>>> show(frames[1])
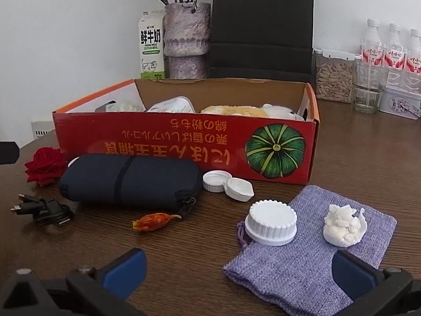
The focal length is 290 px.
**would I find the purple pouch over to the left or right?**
Right

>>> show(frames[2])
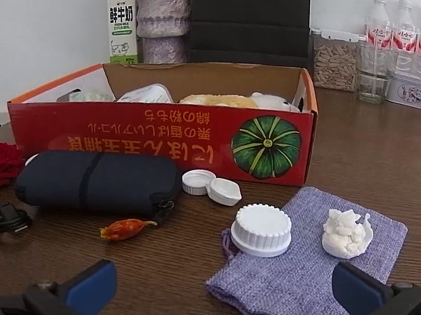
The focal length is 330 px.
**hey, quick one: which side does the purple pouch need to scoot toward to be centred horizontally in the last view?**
Left

